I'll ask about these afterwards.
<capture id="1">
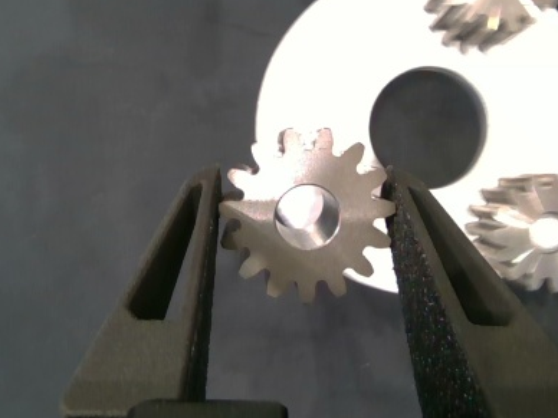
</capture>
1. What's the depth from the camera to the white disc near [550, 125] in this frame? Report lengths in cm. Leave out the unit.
19.4
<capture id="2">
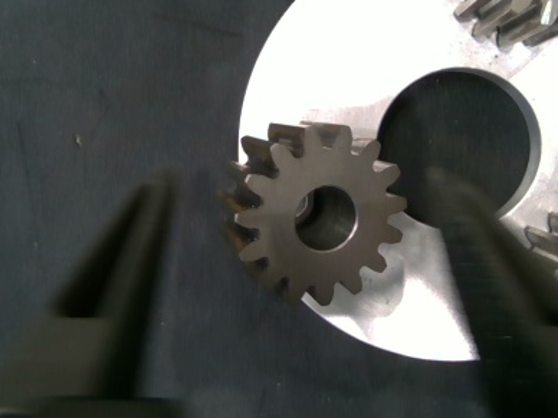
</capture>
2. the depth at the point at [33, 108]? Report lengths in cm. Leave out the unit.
15.7
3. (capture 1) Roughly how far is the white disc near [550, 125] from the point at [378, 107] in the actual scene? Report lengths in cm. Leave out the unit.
7.0
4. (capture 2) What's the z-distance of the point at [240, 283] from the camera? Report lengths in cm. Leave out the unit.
16.2
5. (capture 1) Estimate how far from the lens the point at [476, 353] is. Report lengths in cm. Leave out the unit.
7.3
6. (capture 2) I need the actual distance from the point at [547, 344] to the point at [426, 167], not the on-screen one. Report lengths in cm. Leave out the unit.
8.4
